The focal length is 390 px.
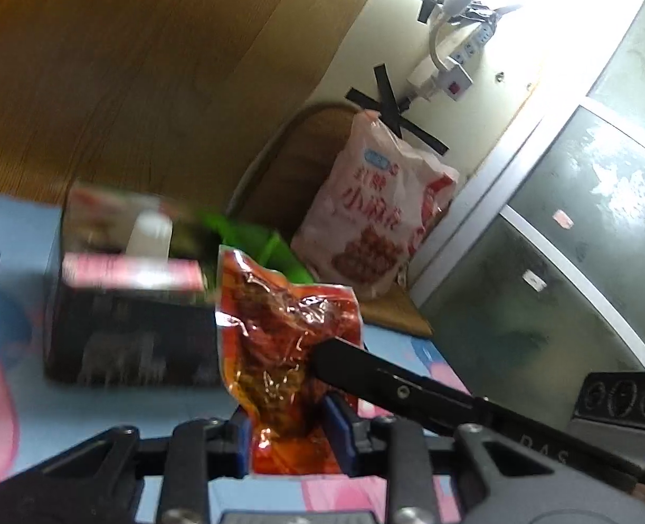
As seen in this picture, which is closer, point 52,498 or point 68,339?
point 52,498

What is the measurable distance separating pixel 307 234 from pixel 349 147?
0.120m

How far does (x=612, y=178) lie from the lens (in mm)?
507

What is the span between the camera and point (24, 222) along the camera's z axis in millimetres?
288

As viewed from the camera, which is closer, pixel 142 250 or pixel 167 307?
pixel 167 307

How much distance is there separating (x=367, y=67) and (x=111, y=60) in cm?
30.9

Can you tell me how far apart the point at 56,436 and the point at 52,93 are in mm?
322

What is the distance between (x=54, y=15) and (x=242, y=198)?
1.087ft

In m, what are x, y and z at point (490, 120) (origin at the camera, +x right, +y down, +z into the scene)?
(0.299, -0.258, 0.626)

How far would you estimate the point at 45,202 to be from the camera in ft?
1.089

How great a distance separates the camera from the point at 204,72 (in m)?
0.355

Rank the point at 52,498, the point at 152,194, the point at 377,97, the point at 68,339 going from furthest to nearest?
the point at 377,97, the point at 152,194, the point at 68,339, the point at 52,498

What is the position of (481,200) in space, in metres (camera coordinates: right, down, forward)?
(0.289, -0.118, 0.673)

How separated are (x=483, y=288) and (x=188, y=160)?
0.521 m

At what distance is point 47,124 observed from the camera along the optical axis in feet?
1.037

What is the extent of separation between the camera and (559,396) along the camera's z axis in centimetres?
52.4

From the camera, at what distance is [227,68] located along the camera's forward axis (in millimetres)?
360

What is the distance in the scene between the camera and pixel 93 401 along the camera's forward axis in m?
0.200

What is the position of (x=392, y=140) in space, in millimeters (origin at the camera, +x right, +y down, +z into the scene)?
(85, -149, 459)

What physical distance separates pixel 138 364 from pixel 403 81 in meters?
0.478

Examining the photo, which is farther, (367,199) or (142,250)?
(367,199)

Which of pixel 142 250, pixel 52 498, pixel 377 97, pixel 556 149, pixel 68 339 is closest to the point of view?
pixel 52 498

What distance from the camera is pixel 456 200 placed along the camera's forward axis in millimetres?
704
